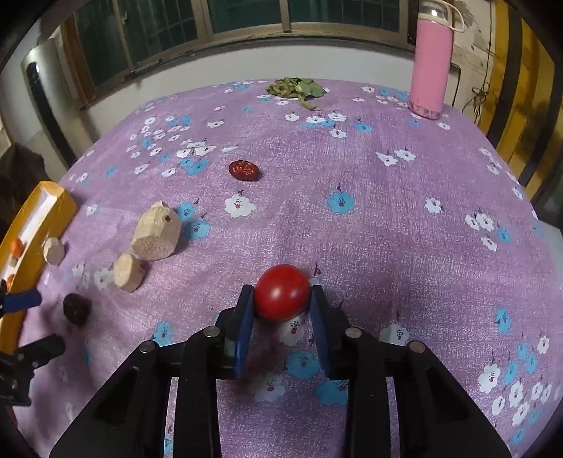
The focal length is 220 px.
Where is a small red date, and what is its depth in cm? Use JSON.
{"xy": [243, 171], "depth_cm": 18.4}
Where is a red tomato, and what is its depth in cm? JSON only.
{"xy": [282, 290], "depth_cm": 10.6}
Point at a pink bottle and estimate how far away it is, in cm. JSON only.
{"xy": [431, 85], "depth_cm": 22.3}
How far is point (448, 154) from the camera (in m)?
0.20
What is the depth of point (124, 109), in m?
1.09
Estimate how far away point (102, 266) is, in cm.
14.8
